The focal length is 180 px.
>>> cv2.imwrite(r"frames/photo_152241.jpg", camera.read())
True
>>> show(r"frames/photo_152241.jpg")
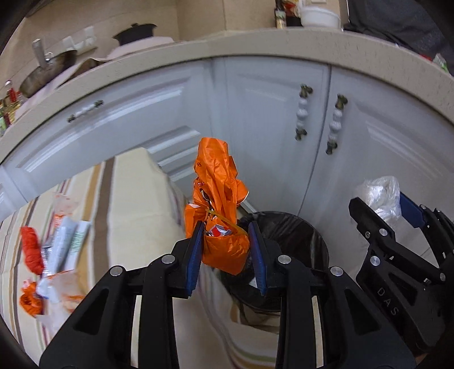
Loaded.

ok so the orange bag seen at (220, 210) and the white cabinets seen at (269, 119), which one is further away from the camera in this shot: white cabinets
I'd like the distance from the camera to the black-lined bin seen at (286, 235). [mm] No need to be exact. 462
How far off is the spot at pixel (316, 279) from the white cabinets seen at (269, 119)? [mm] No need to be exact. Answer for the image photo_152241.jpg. 421
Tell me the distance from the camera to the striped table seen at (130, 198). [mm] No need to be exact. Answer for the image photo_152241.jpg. 233
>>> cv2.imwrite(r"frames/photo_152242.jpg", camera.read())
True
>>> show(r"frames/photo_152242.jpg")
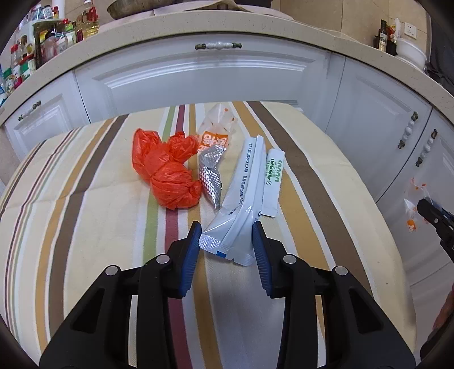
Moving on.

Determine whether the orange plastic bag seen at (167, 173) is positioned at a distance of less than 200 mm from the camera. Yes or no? yes
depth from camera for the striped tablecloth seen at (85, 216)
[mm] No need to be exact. 150
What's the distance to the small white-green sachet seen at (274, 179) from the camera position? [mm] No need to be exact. 179
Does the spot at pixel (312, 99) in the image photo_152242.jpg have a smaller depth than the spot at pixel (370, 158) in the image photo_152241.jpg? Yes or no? no
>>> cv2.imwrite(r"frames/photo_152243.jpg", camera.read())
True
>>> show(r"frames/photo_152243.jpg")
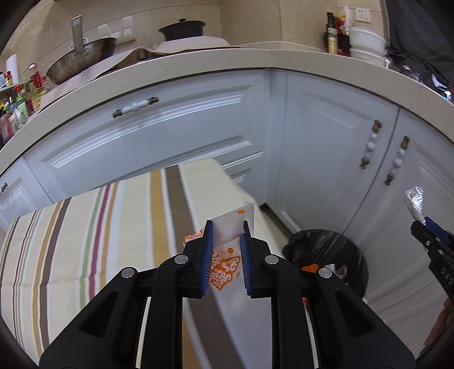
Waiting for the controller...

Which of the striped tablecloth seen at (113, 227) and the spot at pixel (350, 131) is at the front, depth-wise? striped tablecloth seen at (113, 227)
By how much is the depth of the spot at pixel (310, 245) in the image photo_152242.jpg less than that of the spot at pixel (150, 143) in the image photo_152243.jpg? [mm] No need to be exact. 305
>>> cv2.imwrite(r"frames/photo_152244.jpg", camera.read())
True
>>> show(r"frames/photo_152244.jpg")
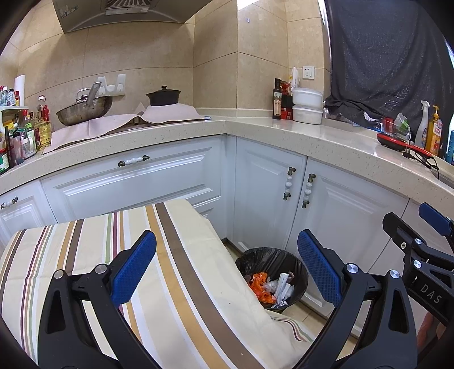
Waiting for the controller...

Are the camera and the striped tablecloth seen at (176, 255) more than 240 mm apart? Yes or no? yes
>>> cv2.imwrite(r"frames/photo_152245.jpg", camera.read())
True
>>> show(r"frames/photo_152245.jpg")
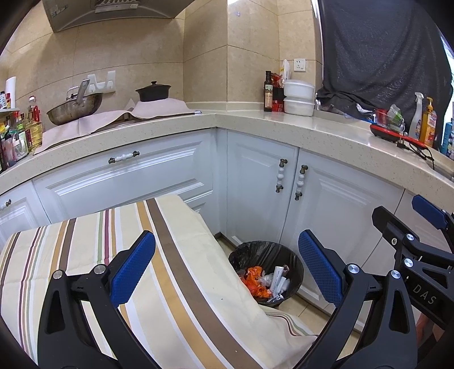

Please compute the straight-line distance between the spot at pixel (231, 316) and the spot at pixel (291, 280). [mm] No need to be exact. 436
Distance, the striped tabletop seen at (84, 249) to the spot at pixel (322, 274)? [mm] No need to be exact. 476
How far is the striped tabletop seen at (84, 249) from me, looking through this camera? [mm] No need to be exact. 300
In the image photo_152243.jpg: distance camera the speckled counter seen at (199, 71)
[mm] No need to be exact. 371
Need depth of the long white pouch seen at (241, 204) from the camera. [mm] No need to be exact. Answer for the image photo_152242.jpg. 128
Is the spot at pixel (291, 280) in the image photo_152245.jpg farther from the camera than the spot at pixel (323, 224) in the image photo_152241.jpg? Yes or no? yes
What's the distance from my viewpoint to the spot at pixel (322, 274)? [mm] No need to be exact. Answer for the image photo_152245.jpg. 76
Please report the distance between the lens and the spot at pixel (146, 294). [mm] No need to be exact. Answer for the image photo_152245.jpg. 239
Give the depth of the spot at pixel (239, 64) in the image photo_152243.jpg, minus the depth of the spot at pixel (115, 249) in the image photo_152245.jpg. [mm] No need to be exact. 79
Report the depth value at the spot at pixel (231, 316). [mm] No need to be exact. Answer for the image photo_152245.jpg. 215
